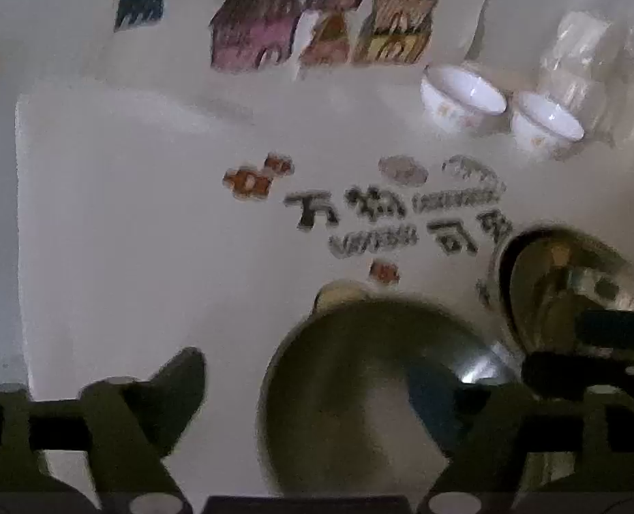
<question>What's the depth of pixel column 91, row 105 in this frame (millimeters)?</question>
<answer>342 mm</answer>
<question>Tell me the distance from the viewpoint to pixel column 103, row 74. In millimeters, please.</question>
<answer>355 mm</answer>
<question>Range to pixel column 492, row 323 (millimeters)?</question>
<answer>304 mm</answer>
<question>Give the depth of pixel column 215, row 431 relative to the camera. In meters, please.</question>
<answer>0.215 m</answer>
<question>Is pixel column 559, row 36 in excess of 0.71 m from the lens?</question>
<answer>No</answer>
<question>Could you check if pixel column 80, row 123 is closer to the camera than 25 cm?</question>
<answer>No</answer>
